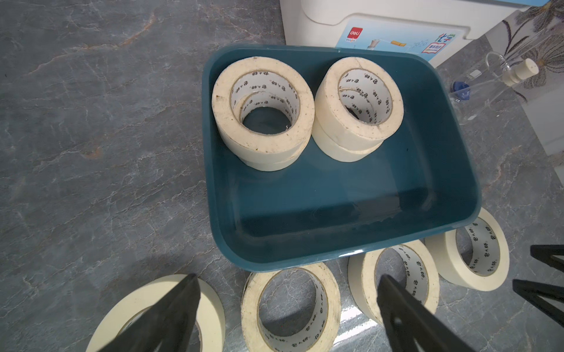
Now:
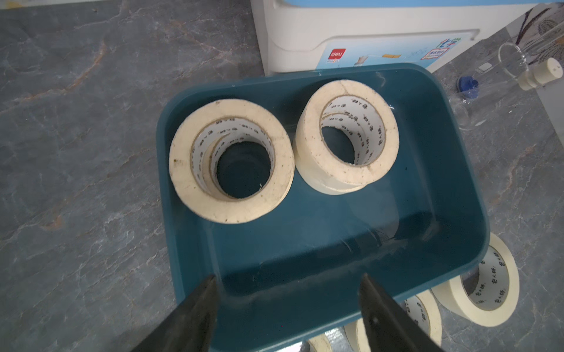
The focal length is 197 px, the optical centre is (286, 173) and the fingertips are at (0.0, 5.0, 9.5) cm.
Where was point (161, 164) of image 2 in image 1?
[205, 98]
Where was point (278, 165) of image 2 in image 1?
[302, 113]
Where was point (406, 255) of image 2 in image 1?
[406, 217]
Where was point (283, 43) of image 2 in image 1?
[314, 14]
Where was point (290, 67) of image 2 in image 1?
[315, 42]
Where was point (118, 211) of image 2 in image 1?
[151, 151]
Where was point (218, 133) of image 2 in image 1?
[250, 87]
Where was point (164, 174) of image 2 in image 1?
[207, 107]
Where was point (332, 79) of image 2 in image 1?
[349, 55]
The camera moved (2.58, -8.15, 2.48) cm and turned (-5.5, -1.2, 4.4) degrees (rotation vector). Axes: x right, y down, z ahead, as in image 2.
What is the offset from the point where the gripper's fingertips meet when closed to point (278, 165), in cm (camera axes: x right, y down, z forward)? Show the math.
Same point in image 1: (302, 113)
Lens distortion: small
With the camera's turn undone = (302, 113) rotated by (5.5, 1.2, -4.4) degrees = (301, 90)
Parallax in y = 90 − 165 = -75 px
Pixels from centre = 90 − 173 = -83 px
Depth = (focal length × move down − pixels from centre × move ahead) / parallax = (197 × (-8.15) − (-83) × 2.48) / (-75) = (-1605.55 − (-205.84)) / (-75) = -1399.71 / (-75) = 18.7 cm
Right of the camera = (x − centre x) × depth / focal length = (278 − 286) × 18.7 / 197 = -0.8 cm
Down from the camera = (y − centre y) × depth / focal length = (165 − 173) × 18.7 / 197 = -0.8 cm
From the fingertips = (right, down, depth) − fingertips = (-0.8, -0.8, 18.7) − (0.0, 5.0, 9.5) = (-0.8, -5.8, 9.2) cm
If I closed now, would that point be between the fingertips? no
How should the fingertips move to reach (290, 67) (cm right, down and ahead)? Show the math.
Same point in image 1: (315, 42)
Lens distortion: small
With the camera's turn undone = (315, 42) rotated by (5.5, 1.2, -4.4) degrees = (310, 10)
Parallax in y = 10 − 67 = -57 px
Pixels from centre = 10 − 173 = -163 px
Depth = (focal length × move down − pixels from centre × move ahead) / parallax = (197 × (-8.15) − (-163) × 2.48) / (-57) = (-1605.55 − (-404.24)) / (-57) = -1201.31 / (-57) = 21.1 cm
Right of the camera ≈ 0.4 cm
Down from the camera ≈ -10.6 cm
From the fingertips = (right, down, depth) − fingertips = (0.4, -10.6, 21.1) − (0.0, 5.0, 9.5) = (0.4, -15.6, 11.6) cm
If I closed now, would that point be between the fingertips? no
